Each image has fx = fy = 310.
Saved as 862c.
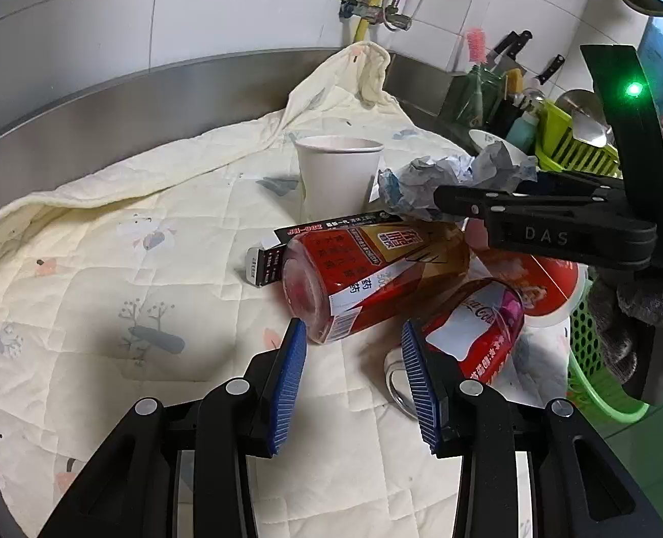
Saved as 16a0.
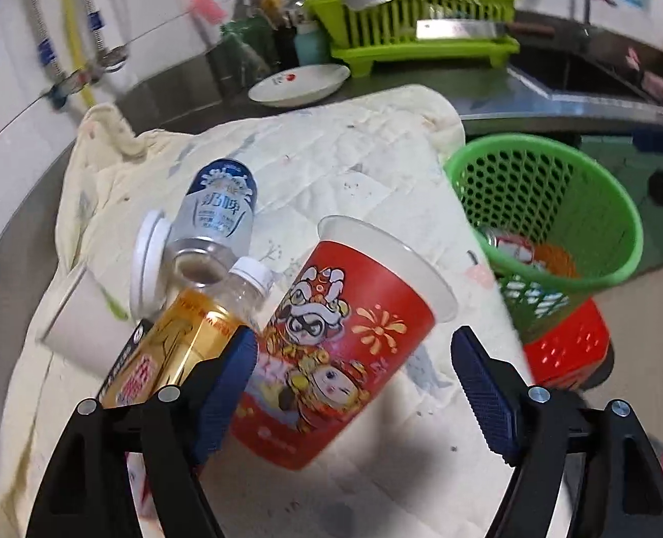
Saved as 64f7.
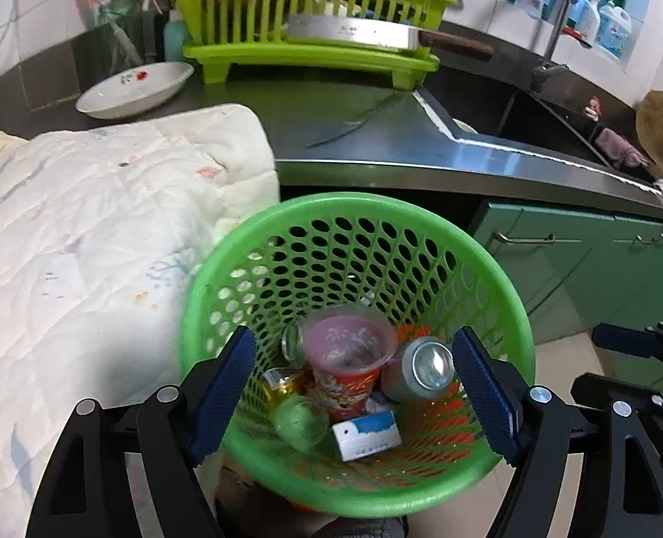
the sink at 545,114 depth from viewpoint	55 cm
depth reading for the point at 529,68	61 cm
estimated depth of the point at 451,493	14 cm
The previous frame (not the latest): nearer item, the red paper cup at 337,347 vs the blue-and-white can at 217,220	the red paper cup
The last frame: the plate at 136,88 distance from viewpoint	36 cm
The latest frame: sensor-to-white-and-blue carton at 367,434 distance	28 cm
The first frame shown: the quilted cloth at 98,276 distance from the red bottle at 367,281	21 cm
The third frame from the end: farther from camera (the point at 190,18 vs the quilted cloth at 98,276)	the point at 190,18
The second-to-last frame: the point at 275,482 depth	15 cm
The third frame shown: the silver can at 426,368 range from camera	28 cm
